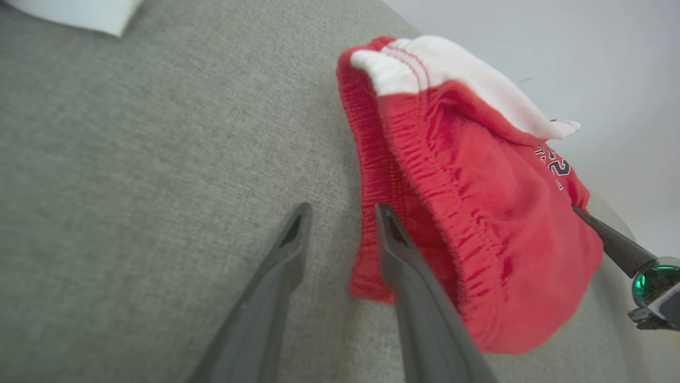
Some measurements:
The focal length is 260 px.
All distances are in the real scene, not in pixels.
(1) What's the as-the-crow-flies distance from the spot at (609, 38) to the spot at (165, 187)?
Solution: 21.8 inches
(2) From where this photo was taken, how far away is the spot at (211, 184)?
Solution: 3.2 inches
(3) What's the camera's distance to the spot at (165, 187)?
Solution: 3.0 inches
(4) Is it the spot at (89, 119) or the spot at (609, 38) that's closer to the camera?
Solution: the spot at (89, 119)
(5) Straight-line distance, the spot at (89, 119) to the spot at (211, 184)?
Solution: 1.5 inches
